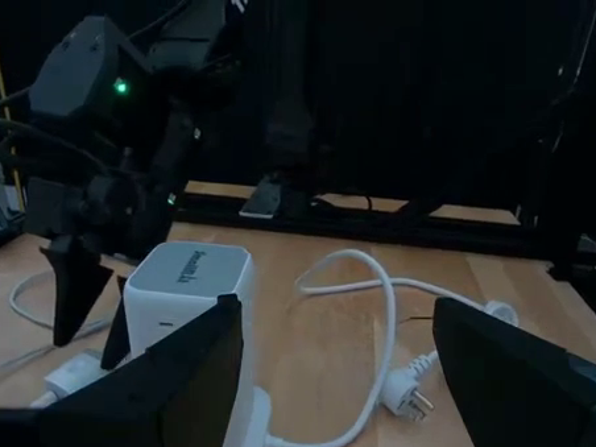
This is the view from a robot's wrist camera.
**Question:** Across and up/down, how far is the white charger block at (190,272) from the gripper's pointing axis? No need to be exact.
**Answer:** 7 centimetres left, 4 centimetres down

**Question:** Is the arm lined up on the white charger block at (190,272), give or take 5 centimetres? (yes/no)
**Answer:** No

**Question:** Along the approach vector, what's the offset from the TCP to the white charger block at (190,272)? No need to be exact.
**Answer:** 11 centimetres

